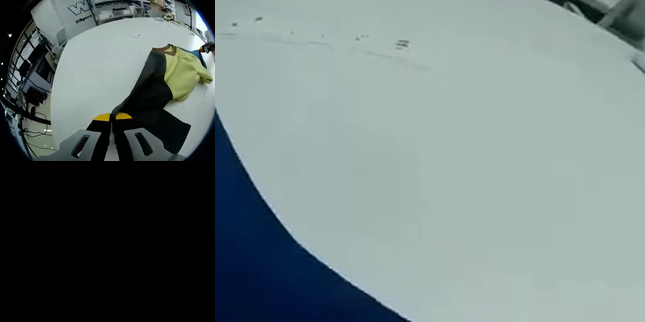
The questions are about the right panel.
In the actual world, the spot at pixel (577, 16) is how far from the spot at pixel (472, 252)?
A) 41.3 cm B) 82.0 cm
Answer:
B
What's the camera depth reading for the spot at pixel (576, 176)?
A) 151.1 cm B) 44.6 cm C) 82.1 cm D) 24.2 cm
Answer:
D
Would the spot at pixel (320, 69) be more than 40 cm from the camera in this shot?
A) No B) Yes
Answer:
A
